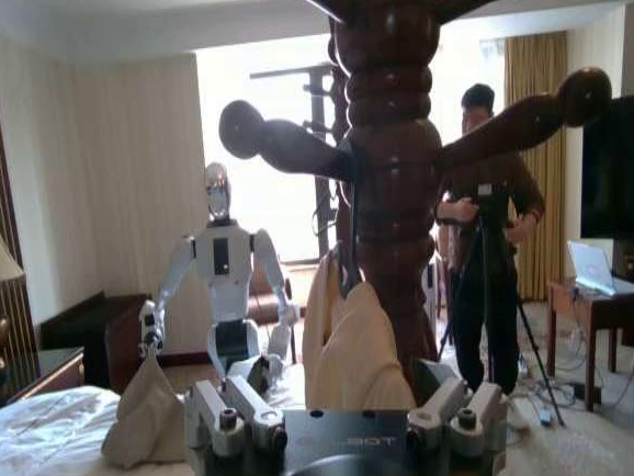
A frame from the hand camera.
The spot at pixel (235, 25) and the dark wooden coat stand at (395, 180) differ in depth, and the closer of them is the dark wooden coat stand at (395, 180).
The vector from the dark wooden coat stand at (395, 180) to the spot at pixel (60, 74) has a length of 3.89 m.
Relative to the camera, the spot at pixel (100, 70) sits at a depth of 3.36 m.
